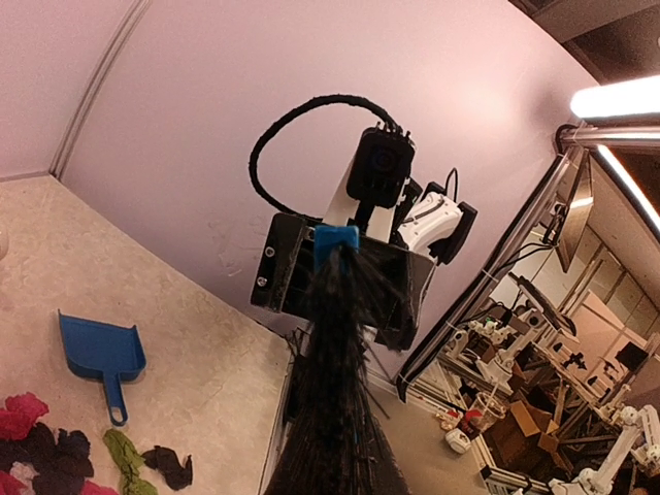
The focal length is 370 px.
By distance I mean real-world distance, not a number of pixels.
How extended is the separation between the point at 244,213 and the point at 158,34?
477 millimetres

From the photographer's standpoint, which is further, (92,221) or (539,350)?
(539,350)

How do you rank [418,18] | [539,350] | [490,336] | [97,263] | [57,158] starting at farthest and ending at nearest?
[539,350]
[490,336]
[57,158]
[418,18]
[97,263]

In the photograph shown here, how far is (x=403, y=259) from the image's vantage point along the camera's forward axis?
0.796ft

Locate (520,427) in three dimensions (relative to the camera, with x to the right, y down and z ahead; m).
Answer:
(1.602, 1.521, 2.548)

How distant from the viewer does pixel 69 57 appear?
557mm

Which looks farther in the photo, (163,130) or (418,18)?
(163,130)

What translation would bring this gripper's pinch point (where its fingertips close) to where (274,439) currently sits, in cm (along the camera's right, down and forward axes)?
(-8.3, 22.8, 38.2)

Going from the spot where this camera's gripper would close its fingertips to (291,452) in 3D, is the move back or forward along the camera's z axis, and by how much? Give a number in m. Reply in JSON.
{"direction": "back", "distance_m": 0.021}

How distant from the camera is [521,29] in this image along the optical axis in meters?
0.650

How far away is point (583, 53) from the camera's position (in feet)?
7.503

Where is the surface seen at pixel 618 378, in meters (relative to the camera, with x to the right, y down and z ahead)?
(2.920, 1.333, 2.735)

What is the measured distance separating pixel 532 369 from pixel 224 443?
4.251 m

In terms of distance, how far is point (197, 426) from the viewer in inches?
16.34

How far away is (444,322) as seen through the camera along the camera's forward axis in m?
0.810

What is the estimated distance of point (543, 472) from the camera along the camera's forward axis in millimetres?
2262

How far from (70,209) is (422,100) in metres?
0.778

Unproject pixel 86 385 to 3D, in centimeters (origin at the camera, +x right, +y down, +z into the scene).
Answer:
(-29.7, 16.6, 35.0)

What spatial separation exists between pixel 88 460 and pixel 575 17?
3.039m

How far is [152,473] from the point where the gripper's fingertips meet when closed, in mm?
351

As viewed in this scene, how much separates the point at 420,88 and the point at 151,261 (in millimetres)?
664

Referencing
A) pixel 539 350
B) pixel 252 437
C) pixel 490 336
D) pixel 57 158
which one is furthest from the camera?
pixel 539 350

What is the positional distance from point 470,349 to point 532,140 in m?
0.877

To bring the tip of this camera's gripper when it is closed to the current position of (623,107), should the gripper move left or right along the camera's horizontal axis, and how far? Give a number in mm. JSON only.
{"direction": "right", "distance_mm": 509}

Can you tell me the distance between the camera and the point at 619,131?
1.674 ft

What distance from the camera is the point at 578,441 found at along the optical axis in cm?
269.3
